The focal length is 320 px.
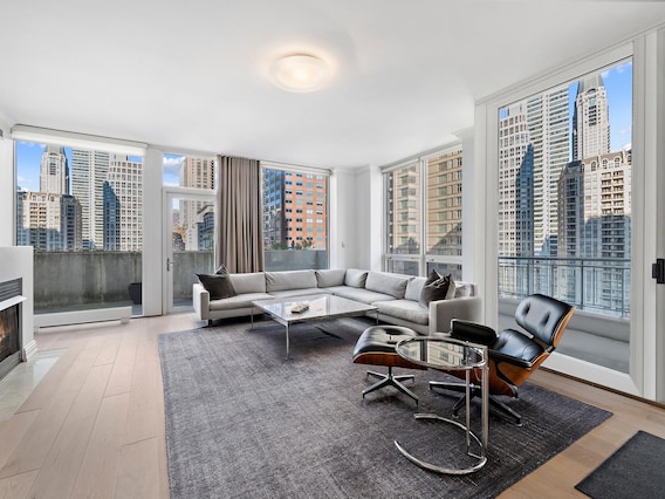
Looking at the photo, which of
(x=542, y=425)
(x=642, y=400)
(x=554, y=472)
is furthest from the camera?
(x=642, y=400)

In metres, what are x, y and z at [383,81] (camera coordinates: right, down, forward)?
(0.50, -1.65, 3.12)

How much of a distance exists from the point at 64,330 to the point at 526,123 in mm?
6255

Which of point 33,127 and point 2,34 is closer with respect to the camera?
point 2,34

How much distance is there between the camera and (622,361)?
10.3ft

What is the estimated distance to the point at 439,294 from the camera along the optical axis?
381cm

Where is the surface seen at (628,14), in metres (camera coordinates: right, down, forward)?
(2.08, -1.65, 2.30)

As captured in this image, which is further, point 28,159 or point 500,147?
point 28,159

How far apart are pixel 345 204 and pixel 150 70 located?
177 inches

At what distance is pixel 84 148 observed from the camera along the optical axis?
15.0 feet

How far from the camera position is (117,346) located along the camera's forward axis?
11.8 feet

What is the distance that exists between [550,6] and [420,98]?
145 centimetres

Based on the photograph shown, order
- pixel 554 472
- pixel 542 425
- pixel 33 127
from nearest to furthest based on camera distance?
1. pixel 554 472
2. pixel 542 425
3. pixel 33 127

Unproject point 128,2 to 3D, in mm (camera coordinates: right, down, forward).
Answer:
(-1344, -1620, 2036)

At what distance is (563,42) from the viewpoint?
2603 millimetres

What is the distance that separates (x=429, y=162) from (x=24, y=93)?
551 centimetres

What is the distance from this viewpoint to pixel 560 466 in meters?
1.72

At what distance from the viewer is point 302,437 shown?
1.92m

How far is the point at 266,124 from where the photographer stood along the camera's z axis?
418 centimetres

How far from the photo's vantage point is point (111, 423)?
205 cm

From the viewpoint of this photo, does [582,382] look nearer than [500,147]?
Yes

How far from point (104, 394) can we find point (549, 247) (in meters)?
4.40

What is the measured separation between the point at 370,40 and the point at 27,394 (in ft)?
12.8
